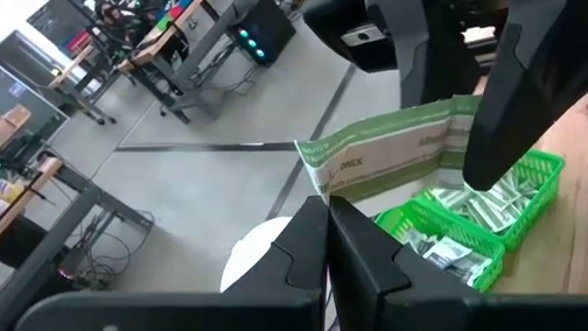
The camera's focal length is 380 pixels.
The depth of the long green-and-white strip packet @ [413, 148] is 11.9 centimetres.
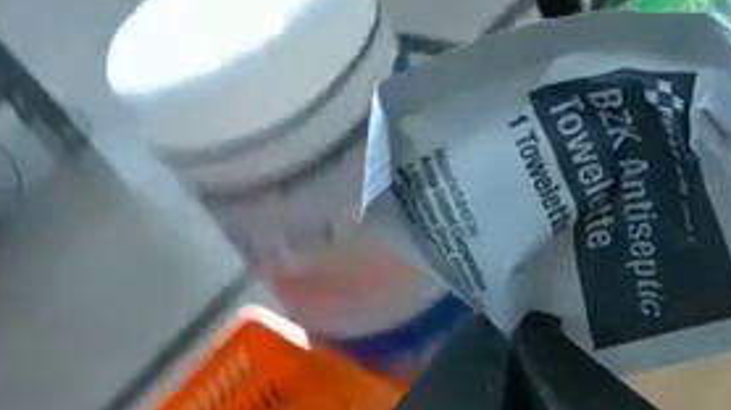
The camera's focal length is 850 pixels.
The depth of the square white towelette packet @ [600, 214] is 9.5 centimetres.
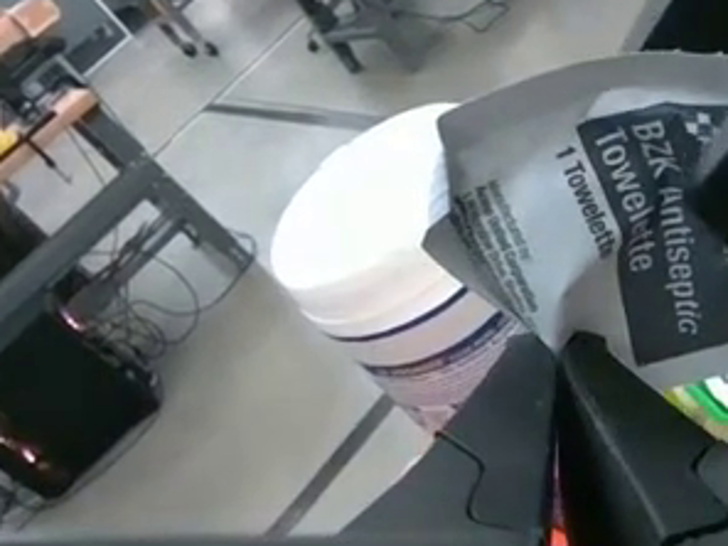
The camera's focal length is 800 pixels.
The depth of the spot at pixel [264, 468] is 219.4 centimetres.
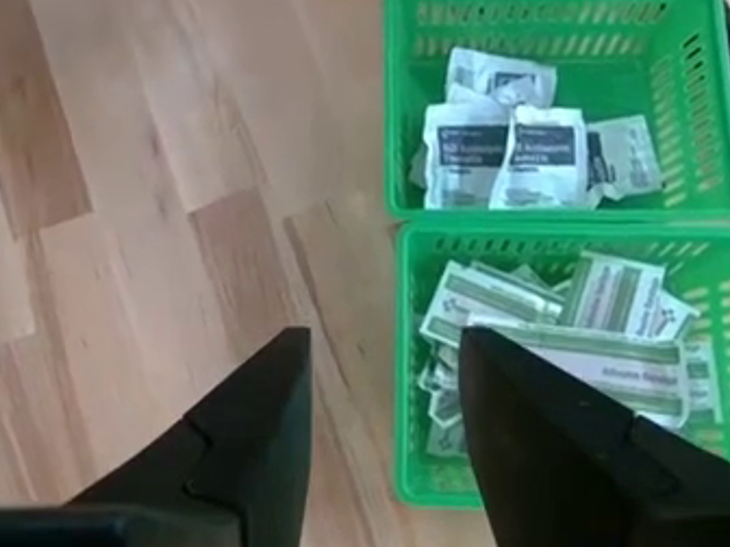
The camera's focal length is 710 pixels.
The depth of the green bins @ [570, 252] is 31.3 centimetres.
